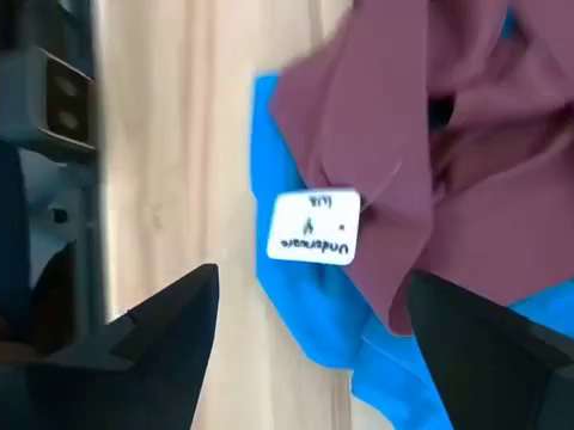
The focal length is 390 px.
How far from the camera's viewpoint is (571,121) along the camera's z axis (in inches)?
6.43

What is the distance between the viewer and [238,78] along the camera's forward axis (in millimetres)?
223

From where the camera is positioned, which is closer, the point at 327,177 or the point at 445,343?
the point at 445,343

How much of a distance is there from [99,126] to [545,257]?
0.794 feet

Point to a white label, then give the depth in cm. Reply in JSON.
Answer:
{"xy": [313, 226], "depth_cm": 18.2}

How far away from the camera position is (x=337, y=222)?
0.571ft

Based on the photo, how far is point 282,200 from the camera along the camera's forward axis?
0.197 metres

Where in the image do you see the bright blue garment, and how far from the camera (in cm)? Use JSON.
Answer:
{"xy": [313, 323], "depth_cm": 20.1}

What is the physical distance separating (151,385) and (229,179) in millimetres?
163

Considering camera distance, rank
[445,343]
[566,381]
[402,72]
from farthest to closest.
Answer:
[402,72] > [445,343] > [566,381]

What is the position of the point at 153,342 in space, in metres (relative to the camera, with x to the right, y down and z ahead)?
(-0.022, 0.021, 0.062)

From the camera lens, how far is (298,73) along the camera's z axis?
0.201 m

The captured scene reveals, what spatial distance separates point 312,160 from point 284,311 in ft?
0.260

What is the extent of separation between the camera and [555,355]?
63 mm

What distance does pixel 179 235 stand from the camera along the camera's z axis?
0.712 feet

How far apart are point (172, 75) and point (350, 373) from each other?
0.198m

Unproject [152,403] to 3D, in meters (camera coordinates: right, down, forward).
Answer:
(-0.022, 0.031, 0.062)

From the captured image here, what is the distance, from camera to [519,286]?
0.153 meters

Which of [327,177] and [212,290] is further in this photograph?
[327,177]
